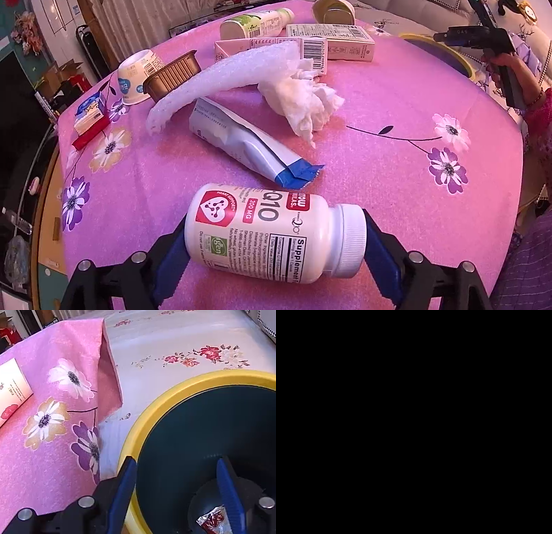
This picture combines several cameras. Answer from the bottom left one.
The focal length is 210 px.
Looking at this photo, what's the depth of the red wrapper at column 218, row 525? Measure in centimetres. Somewhere near 31.6 cm.
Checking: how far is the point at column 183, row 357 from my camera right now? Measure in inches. Maybe 41.4 in.
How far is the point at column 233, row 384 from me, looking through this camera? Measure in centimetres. 22.6 cm or so.
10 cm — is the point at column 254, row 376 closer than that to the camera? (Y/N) N
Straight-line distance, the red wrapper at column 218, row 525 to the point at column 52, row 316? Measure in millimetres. I'd say 2966 mm.
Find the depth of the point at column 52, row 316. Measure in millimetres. Approximately 2451 mm.
